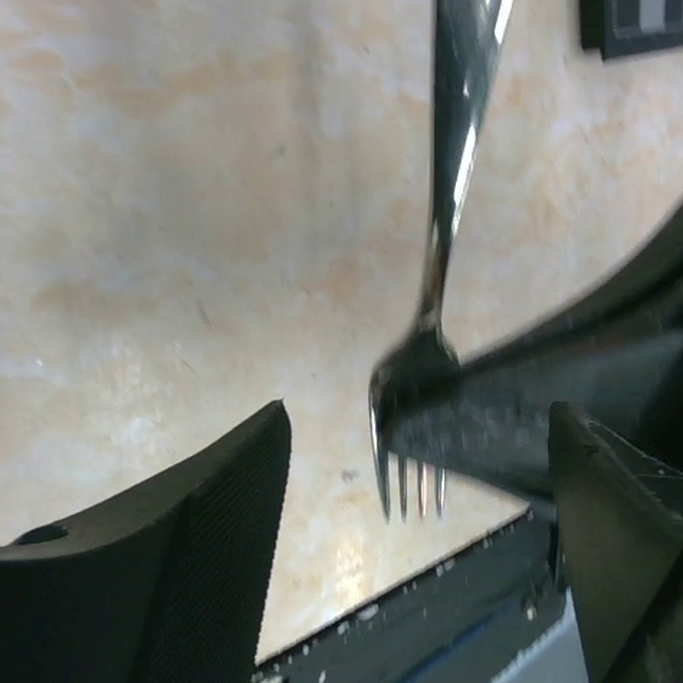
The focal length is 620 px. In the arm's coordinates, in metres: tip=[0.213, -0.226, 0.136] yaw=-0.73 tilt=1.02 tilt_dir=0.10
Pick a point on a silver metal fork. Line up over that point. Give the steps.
Silver metal fork: at (466, 78)
Going straight down, the gripper lands at: (175, 346)
Error right in the image ≈ -0.017 m (as if seen from straight overhead; perspective puts the point's pixel right of the landing spot)
Error up in the image ≈ 0.071 m
Image right, in the arm's axes = (cos(yaw), sin(yaw)) = (cos(-0.73), sin(-0.73)) = (0.745, -0.667)
Image up, in the arm's axes = (-sin(yaw), cos(yaw)) = (0.667, 0.745)
Move = error right · image right + error up · image up = -0.017 · (0.745, -0.667) + 0.071 · (0.667, 0.745) = (0.035, 0.064) m
New position = tip + move = (0.213, -0.226) + (0.035, 0.064) = (0.248, -0.162) m
Length of the move = √(0.035² + 0.064²) = 0.073 m
Lined up to begin with (within 0.02 m)? 0.073 ≥ 0.02, so no
